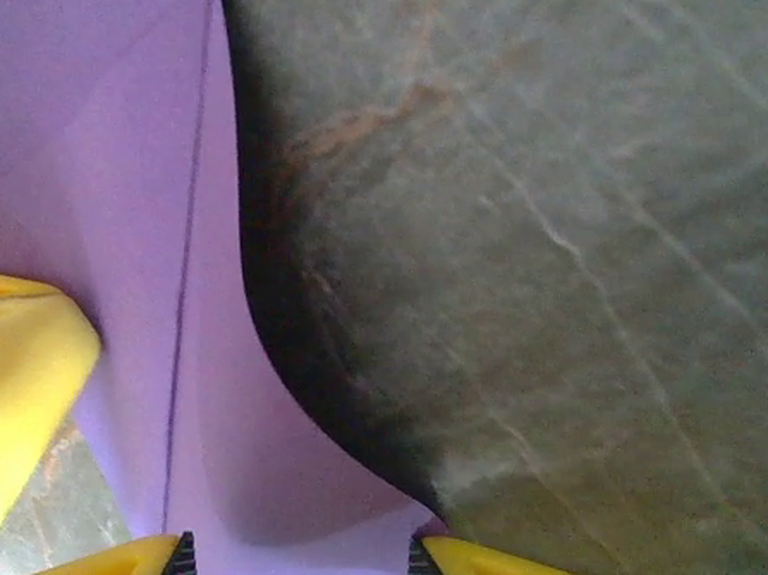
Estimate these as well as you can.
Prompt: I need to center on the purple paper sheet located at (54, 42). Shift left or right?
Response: Left.

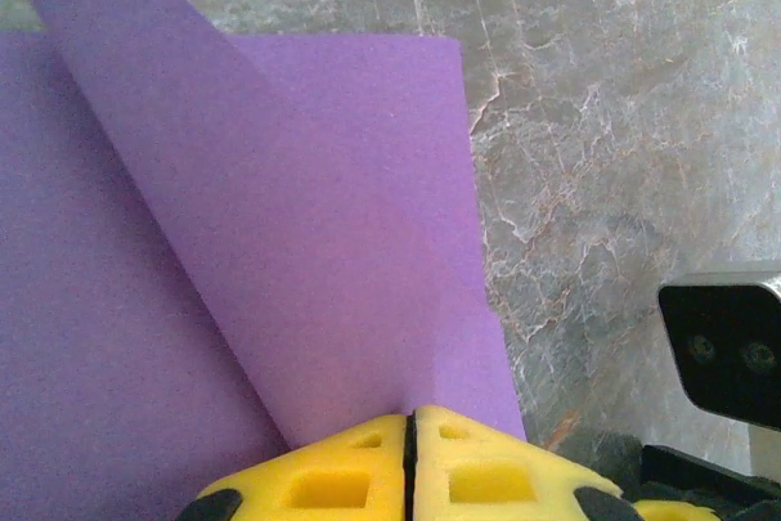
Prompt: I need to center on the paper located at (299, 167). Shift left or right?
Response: Left.

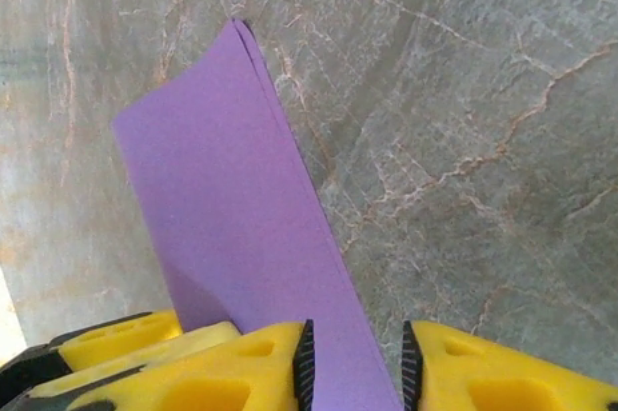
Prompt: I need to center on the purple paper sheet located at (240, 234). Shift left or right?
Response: Left.

